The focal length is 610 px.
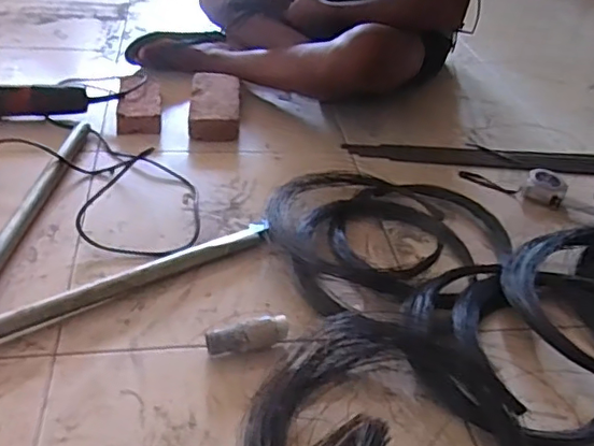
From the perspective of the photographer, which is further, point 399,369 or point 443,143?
point 443,143

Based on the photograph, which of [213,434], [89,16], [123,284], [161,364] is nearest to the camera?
[213,434]

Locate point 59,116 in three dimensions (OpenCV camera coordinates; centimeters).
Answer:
(-46.9, -21.1, 120.3)

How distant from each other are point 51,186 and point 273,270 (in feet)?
1.34

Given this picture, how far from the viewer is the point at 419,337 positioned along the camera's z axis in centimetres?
76.6

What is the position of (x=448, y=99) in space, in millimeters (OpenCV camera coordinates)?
(331, -271, 1325)

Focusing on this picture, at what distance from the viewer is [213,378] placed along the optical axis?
75.6cm

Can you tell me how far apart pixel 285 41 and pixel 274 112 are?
0.16 m

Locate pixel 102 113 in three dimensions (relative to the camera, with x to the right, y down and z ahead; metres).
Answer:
(-0.388, -0.219, 1.215)

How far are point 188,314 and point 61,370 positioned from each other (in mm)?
176

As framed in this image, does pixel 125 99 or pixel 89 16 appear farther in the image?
pixel 89 16

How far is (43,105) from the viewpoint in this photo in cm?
119.1

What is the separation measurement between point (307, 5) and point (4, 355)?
0.86 meters

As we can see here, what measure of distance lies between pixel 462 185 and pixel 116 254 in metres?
0.62

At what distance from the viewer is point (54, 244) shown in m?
0.94

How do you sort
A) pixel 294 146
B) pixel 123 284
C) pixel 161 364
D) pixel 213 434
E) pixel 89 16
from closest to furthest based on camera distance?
pixel 213 434
pixel 161 364
pixel 123 284
pixel 294 146
pixel 89 16

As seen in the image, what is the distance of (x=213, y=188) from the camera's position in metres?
1.06

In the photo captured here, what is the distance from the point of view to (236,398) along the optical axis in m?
0.73

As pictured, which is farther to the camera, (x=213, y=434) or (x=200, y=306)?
(x=200, y=306)

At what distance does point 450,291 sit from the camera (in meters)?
0.90

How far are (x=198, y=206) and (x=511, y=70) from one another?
35.05 inches

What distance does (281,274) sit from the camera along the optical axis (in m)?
0.90

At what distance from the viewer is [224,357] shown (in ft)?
2.55
